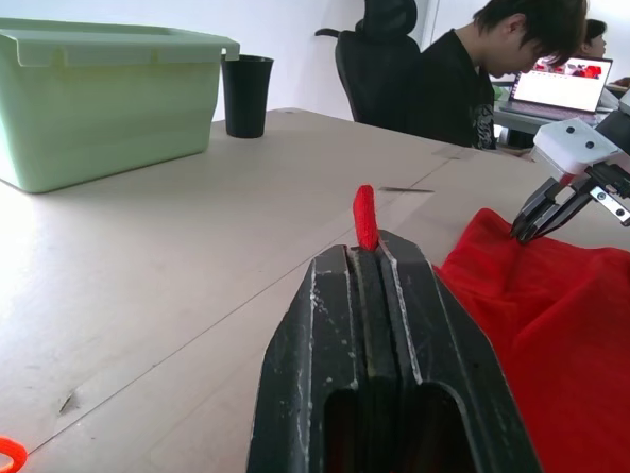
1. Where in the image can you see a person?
(490, 66)
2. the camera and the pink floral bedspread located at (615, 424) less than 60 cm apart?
not in the image
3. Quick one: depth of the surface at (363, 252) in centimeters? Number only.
8.3
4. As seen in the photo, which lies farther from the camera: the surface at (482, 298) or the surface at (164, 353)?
surface at (482, 298)
